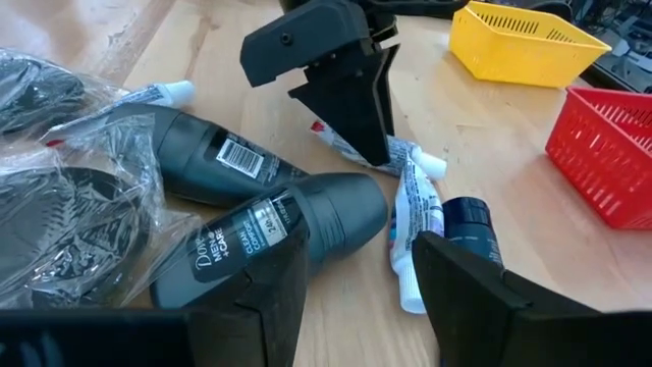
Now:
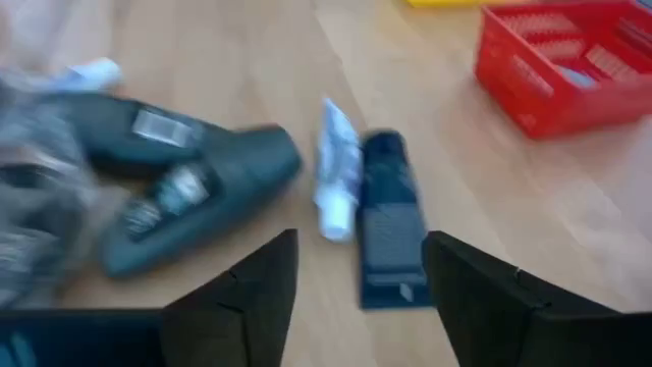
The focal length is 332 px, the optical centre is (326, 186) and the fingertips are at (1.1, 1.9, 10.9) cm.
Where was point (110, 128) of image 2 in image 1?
[188, 148]
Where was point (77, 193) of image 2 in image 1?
[146, 210]
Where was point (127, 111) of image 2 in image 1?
[209, 133]
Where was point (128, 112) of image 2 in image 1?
[210, 135]
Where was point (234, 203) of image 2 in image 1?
[312, 250]
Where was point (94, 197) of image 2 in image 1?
[161, 218]
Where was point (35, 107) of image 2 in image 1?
[112, 112]
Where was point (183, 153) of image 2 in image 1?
[261, 187]
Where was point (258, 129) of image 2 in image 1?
[346, 175]
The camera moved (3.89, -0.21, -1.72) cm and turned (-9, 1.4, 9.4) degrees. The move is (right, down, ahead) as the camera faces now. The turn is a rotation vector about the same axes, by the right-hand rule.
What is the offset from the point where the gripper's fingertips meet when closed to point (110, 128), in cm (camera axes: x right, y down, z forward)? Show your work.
In image 1: (188, 148)
Lens distortion: small
Corrected for the turn = (188, 148) rotated by (9, -1.4, -9.4) degrees = (166, 118)
Parallax in x = 166 - 110 = 56 px
Pixels from centre = 166 - 326 = -160 px
Depth = (focal length * move right - pixels from centre * move ahead) / parallax = (332 * 3.89 - (-160) * (-1.72)) / 56 = (1291.48 - 275.2) / 56 = 1016.28 / 56 = 18.1 cm
Right of the camera ≈ -11.9 cm
Down from the camera ≈ -3.2 cm
From the fingertips = (right, down, depth) - fingertips = (-11.9, -3.2, 18.1) - (1.1, 1.9, 10.9) = (-13.0, -5.1, 7.2) cm
If I closed now, would that point be between the fingertips? no
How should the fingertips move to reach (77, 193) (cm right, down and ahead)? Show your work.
In image 1: (146, 210)
Lens distortion: small
Corrected for the turn = (146, 210) rotated by (9, -1.4, -9.4) degrees = (139, 188)
Parallax in x = 139 - 77 = 62 px
Pixels from centre = 139 - 326 = -187 px
Depth = (focal length * move right - pixels from centre * move ahead) / parallax = (332 * 3.89 - (-187) * (-1.72)) / 62 = (1291.48 - 321.64) / 62 = 969.84 / 62 = 15.6 cm
Right of the camera ≈ -11.9 cm
Down from the camera ≈ 0.3 cm
From the fingertips = (right, down, depth) - fingertips = (-11.9, 0.3, 15.6) - (1.1, 1.9, 10.9) = (-13.0, -1.6, 4.7) cm
If I closed now, would that point be between the fingertips? no
